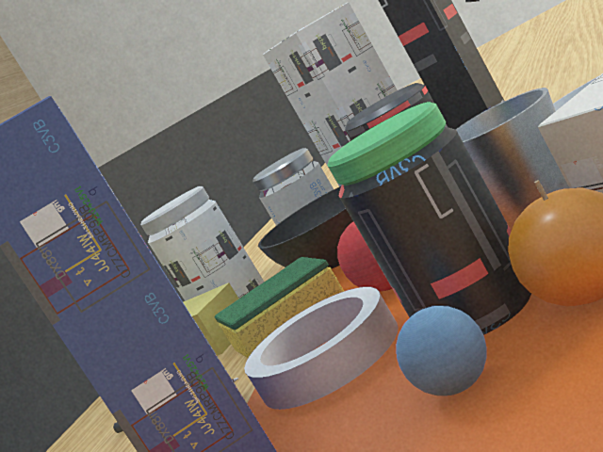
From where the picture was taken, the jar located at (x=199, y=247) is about 0.749 m away.
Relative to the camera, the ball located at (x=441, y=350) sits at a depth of 0.371 m.
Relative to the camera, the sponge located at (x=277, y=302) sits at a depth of 0.608 m.
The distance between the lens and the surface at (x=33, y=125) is 0.373 m.
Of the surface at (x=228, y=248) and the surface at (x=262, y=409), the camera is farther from the surface at (x=228, y=248).
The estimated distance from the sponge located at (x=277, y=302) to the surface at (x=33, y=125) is 0.278 m.
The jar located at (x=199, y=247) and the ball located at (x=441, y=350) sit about 0.411 m from each other.
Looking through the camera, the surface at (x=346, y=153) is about 0.438 m away.
